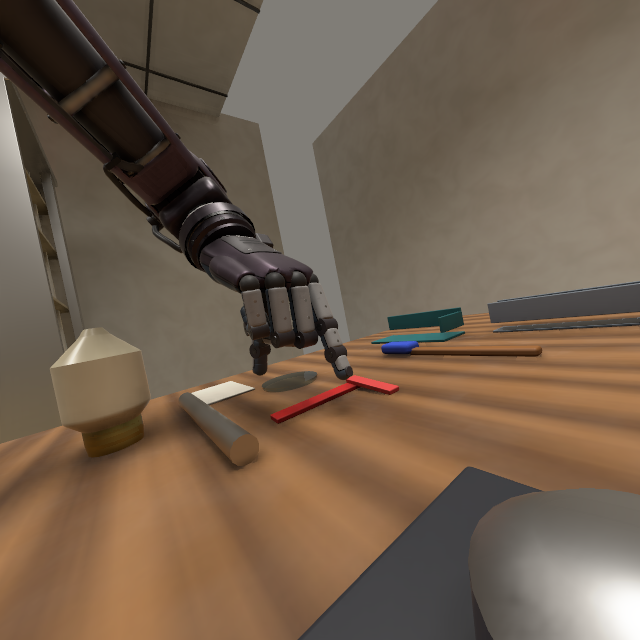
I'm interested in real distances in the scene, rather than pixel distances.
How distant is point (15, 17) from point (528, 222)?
3.929m

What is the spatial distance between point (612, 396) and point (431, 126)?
4661 millimetres

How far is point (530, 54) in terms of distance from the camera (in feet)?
9.104

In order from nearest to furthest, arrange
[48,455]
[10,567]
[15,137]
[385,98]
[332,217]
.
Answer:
[10,567] < [48,455] < [15,137] < [385,98] < [332,217]

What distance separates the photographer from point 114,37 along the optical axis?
293.3 cm

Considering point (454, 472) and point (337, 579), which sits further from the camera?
point (454, 472)

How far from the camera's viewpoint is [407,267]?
4352 mm

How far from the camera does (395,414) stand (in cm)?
16.9

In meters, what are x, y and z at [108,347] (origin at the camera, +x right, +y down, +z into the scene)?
(-0.158, 0.021, 0.200)

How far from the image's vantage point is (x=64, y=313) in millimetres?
2573

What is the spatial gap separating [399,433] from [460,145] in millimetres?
4382

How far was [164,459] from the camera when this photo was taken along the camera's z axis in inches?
6.66

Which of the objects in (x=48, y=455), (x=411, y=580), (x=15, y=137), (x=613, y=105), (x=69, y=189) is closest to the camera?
(x=411, y=580)

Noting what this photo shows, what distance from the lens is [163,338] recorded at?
355.6cm

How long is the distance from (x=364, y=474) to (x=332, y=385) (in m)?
0.149

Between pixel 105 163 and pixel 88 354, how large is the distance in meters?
0.141

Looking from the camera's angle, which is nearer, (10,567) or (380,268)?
(10,567)

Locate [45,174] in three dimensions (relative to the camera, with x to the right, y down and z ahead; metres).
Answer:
(-2.482, -1.316, 2.425)

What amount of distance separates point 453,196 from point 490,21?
177.9 centimetres

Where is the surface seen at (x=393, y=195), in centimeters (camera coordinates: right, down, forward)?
(118.8, -201.2, 433.4)

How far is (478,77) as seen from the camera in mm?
3163

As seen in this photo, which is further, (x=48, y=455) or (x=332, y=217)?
(x=332, y=217)

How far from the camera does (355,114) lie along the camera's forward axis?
4663 millimetres
